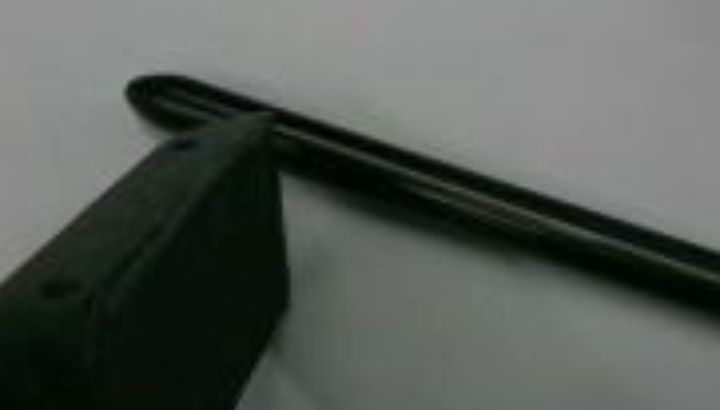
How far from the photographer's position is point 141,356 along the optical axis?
69 mm

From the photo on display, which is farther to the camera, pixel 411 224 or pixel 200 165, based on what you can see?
pixel 411 224

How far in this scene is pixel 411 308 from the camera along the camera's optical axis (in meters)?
0.104

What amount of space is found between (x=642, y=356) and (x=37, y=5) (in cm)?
9.3

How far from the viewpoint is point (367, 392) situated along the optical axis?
0.103 metres

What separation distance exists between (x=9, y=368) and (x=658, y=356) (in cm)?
6.5

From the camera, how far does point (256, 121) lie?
89 millimetres

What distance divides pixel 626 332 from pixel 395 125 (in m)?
0.038

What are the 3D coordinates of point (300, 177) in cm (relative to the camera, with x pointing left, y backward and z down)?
(0.7, -11.2, -0.4)

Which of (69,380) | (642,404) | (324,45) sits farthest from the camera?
(324,45)

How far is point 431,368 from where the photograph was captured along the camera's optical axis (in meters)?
0.102

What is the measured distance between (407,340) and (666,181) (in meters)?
0.036

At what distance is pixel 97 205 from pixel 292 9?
0.051m

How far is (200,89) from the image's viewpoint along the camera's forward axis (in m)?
0.117

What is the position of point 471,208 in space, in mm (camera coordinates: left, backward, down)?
(-13, -103, 0)

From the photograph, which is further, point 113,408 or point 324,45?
point 324,45

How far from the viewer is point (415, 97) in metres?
0.112

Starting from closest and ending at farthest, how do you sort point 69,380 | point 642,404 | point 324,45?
point 69,380 → point 642,404 → point 324,45

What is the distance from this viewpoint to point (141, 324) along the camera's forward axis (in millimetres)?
69

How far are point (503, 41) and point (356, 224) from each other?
0.030 m

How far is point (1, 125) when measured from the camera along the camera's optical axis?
0.123 meters

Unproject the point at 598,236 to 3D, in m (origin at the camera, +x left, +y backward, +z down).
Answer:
(-0.028, -0.099, 0.004)
